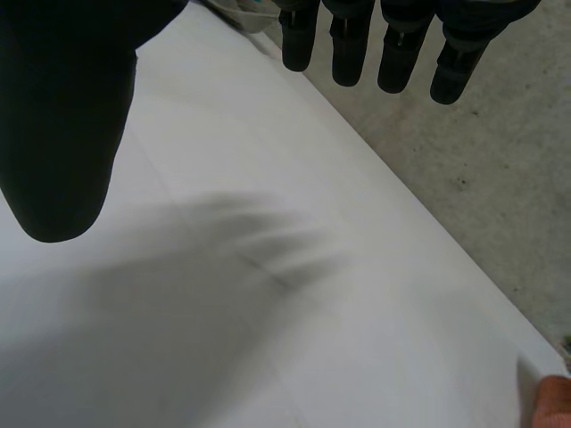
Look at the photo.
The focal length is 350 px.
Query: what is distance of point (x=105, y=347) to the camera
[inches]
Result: 5.0in
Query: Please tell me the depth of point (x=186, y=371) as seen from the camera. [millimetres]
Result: 140mm
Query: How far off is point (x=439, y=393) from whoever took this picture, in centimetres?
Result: 24.4cm
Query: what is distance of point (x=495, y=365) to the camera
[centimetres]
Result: 34.1cm
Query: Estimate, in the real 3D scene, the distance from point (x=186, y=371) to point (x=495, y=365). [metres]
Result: 0.330m
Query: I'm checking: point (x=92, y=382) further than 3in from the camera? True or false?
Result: True
